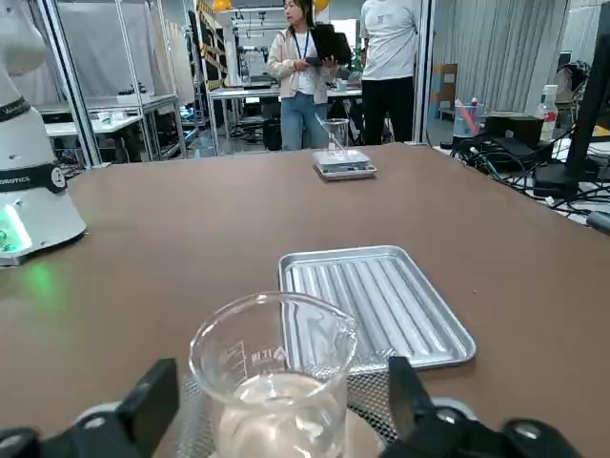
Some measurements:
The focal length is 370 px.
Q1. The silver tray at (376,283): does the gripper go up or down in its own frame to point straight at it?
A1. down

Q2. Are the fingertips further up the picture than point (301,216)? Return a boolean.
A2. false

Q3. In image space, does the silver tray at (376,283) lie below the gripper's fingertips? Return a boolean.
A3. false

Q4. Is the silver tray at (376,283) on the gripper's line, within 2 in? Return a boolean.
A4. false

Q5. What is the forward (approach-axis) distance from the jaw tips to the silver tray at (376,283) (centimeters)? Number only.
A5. 35

